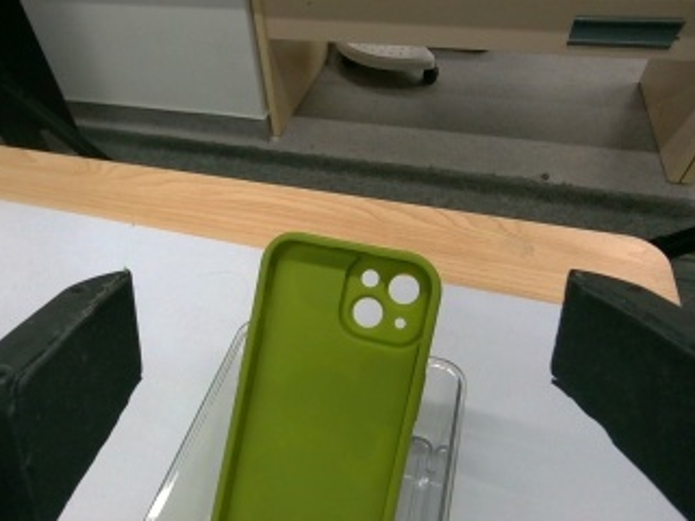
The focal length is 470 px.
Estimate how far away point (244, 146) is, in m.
1.579
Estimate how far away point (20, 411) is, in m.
0.060
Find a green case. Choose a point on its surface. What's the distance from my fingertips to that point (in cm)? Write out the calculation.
Where the fingertips would meet: pixel (342, 287), depth ~ 11.2 cm
Green case: pixel (333, 372), depth ~ 20.2 cm
Ahead = object depth - fingertip depth = 20.2 - 11.2 = 9.0 cm
Right of the fingertips ~ 0.3 cm
Down from the fingertips ~ 4.2 cm
Straight-line distance = sqrt(ahead**2 + right**2 + down**2) = sqrt(9.0**2 + 0.3**2 + 4.2**2) = 9.9 cm
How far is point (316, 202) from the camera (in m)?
0.413
